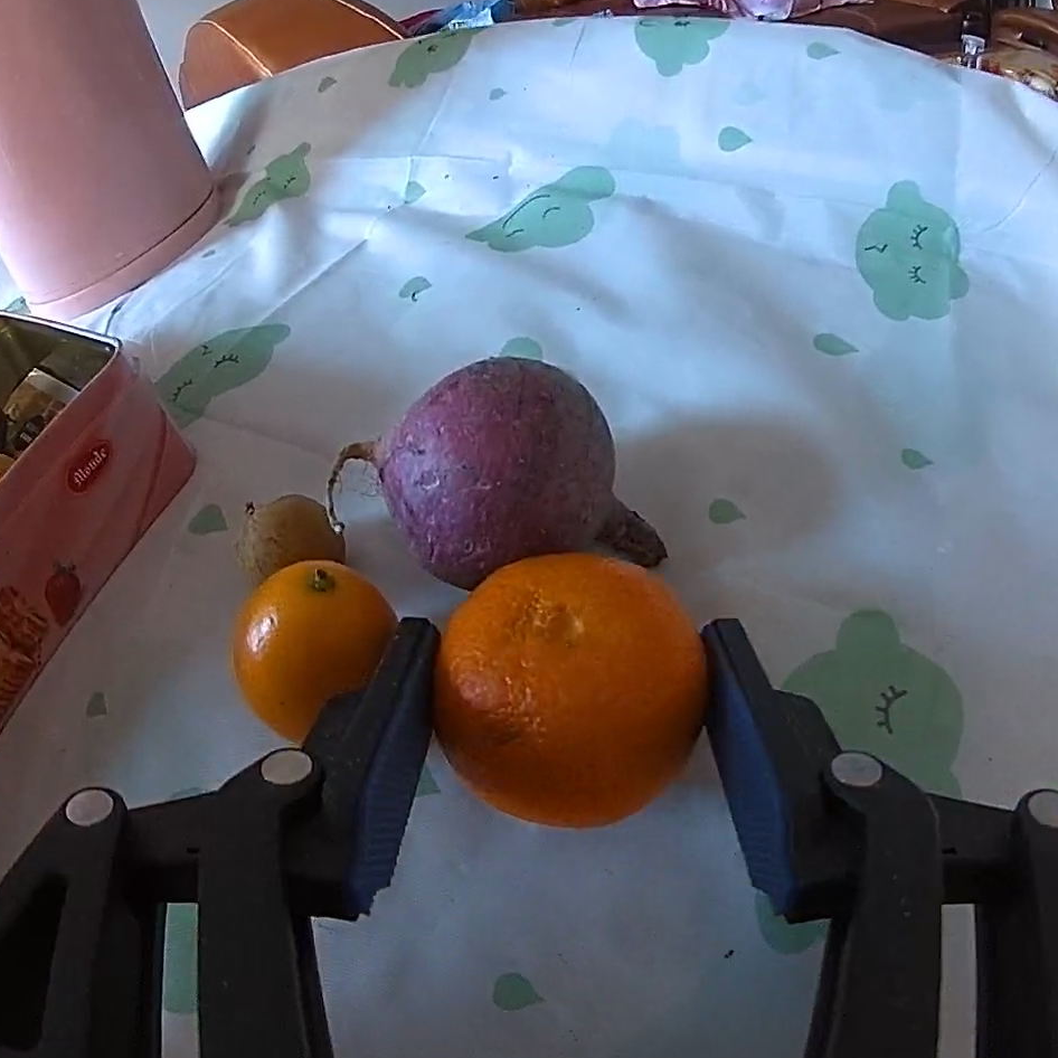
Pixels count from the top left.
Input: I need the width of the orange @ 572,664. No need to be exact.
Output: 4 cm
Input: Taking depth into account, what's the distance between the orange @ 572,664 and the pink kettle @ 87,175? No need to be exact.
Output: 34 cm
